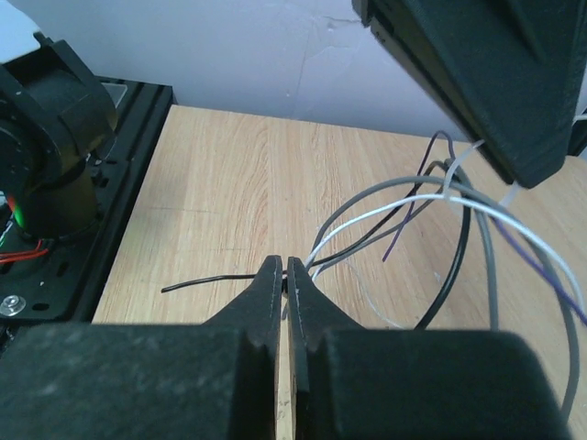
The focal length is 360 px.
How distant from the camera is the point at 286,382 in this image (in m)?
0.27

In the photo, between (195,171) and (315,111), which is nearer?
(195,171)

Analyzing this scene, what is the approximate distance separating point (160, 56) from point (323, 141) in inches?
10.79

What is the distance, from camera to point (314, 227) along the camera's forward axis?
392 millimetres

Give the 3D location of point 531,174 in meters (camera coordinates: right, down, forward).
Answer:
(0.073, -0.015, 0.111)

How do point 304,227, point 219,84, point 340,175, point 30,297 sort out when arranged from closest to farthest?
point 30,297
point 304,227
point 340,175
point 219,84

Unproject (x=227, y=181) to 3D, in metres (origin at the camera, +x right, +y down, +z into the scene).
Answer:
(-0.080, -0.048, 0.424)

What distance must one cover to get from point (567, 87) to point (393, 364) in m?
0.11

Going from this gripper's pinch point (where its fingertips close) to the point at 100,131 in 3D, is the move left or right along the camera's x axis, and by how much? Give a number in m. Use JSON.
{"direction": "left", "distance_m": 0.138}

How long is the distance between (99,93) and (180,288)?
16.4 cm

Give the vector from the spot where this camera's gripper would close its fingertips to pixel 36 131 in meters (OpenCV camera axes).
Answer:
(-0.155, -0.074, 0.072)

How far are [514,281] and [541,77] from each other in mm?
342

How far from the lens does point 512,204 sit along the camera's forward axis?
0.49 metres

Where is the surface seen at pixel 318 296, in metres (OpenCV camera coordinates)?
(0.006, 0.020, 0.099)

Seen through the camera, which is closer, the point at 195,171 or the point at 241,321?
the point at 241,321

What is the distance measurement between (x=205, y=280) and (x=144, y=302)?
0.174 ft

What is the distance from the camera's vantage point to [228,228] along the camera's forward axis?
368 mm

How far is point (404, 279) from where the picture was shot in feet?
1.18

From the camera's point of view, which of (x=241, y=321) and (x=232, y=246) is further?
(x=232, y=246)

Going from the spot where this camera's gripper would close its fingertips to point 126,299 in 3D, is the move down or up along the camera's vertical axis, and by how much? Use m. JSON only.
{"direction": "down", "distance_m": 0.045}

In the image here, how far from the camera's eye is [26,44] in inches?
9.13

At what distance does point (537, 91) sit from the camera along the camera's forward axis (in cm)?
10.4

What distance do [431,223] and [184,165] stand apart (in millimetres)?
304

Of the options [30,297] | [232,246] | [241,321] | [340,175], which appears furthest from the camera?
[340,175]

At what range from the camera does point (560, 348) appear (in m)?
0.33

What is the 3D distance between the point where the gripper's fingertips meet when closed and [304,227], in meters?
0.24

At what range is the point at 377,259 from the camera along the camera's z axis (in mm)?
373
